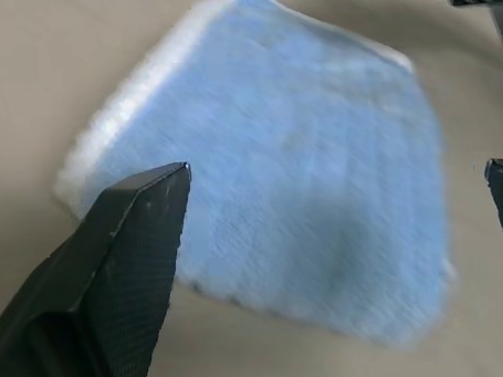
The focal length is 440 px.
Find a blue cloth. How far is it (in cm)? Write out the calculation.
Pixel: (303, 125)
Endpoints: (121, 91), (447, 239)
Size in pixels = √((447 - 121)² + (239 - 91)²) = 358 px
True size ≈ 14.8 cm
Depth = focal length × true size / size in pixels = 440 × 14.8 / 358 = 18.2 cm
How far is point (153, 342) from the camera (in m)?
0.08
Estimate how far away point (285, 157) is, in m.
0.18
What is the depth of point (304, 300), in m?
0.14
